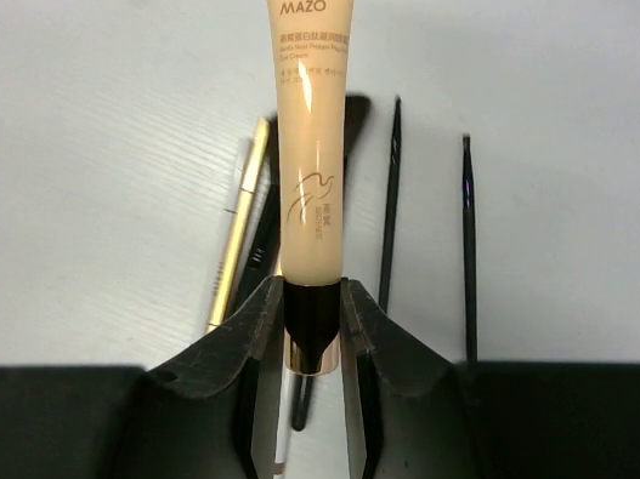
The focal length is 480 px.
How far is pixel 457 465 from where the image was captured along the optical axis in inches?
1.26

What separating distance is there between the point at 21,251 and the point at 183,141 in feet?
0.367

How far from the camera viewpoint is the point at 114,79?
0.263 m

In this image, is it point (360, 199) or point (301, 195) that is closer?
point (301, 195)

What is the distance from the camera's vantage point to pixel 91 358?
261 millimetres

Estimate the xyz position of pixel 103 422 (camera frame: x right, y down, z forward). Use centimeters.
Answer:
(-1.4, 1.2, 3.2)

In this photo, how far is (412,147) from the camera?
0.252 metres

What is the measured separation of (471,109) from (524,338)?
12.2 cm

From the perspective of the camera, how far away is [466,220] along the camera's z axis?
24.9cm

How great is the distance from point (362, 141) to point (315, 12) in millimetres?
131

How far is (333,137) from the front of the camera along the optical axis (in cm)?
13.3

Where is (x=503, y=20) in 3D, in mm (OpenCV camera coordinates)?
(98, -117, 251)

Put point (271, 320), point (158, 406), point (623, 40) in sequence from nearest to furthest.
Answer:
1. point (158, 406)
2. point (271, 320)
3. point (623, 40)

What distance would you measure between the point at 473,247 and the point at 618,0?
15.2cm

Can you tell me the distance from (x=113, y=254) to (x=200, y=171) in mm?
67

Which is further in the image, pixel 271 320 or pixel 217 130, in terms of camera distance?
pixel 217 130

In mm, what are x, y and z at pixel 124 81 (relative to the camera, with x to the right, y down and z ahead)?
(-110, -89, 263)

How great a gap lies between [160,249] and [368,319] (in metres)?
0.183

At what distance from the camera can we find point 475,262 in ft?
0.815

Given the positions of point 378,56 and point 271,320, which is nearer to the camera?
point 271,320

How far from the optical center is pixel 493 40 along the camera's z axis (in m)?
0.251

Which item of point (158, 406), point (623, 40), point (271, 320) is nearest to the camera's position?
point (158, 406)

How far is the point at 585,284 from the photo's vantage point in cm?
24.6
